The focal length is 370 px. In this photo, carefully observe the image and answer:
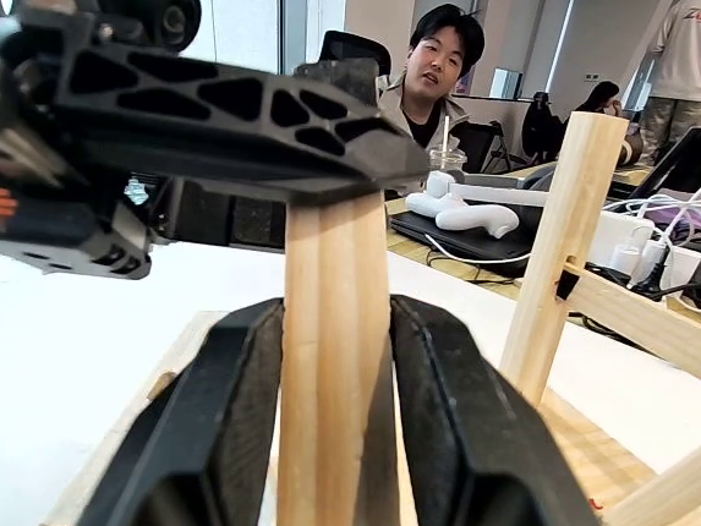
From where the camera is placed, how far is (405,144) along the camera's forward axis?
0.352 ft

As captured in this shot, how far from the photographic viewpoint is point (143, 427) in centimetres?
5.9

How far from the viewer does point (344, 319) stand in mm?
93

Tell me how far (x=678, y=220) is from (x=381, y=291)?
629 millimetres

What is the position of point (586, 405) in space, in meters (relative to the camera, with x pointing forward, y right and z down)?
(0.328, 0.207, 0.125)

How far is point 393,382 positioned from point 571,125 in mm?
240

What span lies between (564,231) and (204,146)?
24.0 cm

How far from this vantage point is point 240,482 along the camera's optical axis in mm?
61

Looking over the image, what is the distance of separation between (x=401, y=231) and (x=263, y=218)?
0.570m

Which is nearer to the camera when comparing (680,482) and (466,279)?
(680,482)

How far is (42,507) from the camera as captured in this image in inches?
8.05

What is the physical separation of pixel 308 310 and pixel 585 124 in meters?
0.241

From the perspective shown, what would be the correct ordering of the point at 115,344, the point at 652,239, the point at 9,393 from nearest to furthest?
the point at 9,393 < the point at 115,344 < the point at 652,239

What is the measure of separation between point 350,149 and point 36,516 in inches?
10.73

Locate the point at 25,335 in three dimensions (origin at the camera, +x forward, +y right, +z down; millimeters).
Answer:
(337, -306, 68)

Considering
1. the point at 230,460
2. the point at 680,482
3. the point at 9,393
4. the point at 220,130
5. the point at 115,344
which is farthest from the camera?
the point at 115,344

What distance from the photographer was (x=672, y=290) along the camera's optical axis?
1.579 feet

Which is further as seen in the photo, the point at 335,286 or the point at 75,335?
the point at 75,335

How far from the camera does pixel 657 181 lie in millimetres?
829

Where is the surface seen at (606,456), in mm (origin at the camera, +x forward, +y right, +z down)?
(248, 171, 130)

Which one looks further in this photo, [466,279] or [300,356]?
[466,279]

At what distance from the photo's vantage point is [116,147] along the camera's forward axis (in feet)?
0.284

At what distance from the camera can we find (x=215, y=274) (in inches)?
18.83
